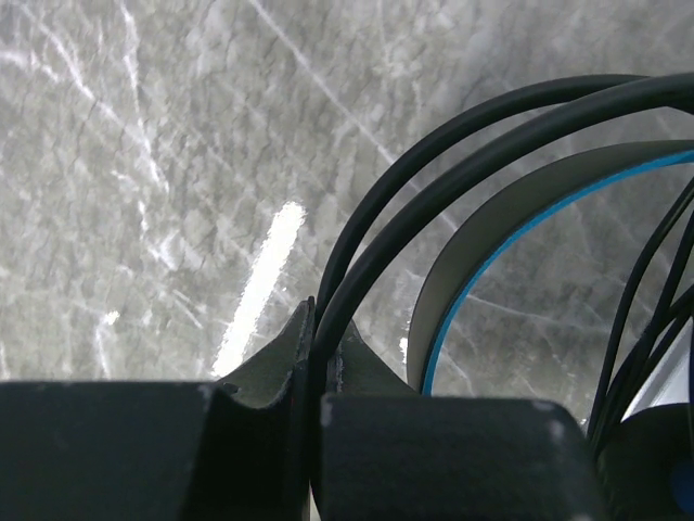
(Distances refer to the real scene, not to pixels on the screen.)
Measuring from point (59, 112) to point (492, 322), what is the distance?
294 mm

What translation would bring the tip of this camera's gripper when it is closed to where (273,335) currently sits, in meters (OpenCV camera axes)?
(-0.040, 0.029, 0.123)

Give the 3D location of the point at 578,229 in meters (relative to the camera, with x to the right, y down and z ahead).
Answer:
(0.139, -0.020, 0.251)

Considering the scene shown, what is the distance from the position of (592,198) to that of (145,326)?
287 mm

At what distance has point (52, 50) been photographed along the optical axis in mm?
247

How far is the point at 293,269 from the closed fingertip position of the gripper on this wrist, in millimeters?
118

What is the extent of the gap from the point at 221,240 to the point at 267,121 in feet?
0.252

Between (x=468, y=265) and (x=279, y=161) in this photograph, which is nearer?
(x=468, y=265)

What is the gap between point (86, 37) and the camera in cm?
24.4

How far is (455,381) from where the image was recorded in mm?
272

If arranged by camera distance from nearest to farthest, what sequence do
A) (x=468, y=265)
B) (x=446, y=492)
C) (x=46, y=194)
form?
(x=446, y=492) < (x=468, y=265) < (x=46, y=194)

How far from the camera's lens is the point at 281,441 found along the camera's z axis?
5.3 centimetres

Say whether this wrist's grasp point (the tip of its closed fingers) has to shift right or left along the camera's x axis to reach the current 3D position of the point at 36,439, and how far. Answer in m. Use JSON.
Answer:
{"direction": "left", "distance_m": 0.017}

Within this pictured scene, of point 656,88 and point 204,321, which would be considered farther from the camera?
point 204,321

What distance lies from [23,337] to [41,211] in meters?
0.087

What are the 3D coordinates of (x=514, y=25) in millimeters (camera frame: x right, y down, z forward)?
(94, -132, 233)

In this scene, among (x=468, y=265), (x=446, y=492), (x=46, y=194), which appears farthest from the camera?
(x=46, y=194)

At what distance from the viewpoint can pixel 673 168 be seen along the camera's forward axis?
0.794ft

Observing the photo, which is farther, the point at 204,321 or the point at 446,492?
the point at 204,321

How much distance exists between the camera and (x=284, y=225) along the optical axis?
0.848 ft

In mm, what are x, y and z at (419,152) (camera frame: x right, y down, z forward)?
(20, -31, 118)

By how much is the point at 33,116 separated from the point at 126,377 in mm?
172

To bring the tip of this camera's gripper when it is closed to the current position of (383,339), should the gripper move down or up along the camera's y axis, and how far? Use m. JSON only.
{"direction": "down", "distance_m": 0.030}

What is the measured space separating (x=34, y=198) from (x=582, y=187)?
300mm

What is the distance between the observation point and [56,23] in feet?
0.800

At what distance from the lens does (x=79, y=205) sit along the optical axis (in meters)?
0.262

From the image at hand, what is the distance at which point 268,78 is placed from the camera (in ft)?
0.800
